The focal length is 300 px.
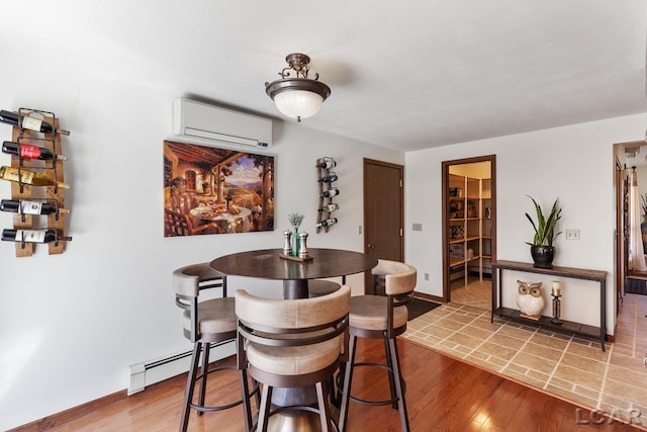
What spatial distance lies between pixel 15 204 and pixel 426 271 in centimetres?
446

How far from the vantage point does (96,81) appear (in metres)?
2.06

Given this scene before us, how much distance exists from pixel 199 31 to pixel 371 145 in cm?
288

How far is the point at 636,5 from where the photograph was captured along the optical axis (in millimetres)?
1388

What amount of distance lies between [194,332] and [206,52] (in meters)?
1.61

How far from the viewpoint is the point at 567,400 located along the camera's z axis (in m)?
2.12

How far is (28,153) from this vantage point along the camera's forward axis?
1745mm

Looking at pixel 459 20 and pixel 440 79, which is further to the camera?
pixel 440 79

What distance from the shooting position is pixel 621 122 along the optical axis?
9.93 feet

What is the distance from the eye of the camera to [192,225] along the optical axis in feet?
8.13

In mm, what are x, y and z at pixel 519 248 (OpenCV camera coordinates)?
(2399, 397, 3709)

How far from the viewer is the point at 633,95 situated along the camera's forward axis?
2.48 m

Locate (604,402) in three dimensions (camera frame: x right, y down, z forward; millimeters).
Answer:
(1953, 1295, 2105)

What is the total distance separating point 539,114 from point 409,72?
69.6 inches

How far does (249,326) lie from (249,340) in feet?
0.32

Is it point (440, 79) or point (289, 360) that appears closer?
point (289, 360)

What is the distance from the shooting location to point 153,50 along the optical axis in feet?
5.82

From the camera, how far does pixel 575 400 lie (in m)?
2.12

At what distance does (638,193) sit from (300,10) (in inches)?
299

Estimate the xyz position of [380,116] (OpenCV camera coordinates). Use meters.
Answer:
(0.57, -0.99, 3.02)

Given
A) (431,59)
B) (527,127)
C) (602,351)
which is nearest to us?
(431,59)

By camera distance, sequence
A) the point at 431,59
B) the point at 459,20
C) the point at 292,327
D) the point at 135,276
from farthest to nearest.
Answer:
the point at 135,276 → the point at 431,59 → the point at 459,20 → the point at 292,327

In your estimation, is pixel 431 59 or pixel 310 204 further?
pixel 310 204
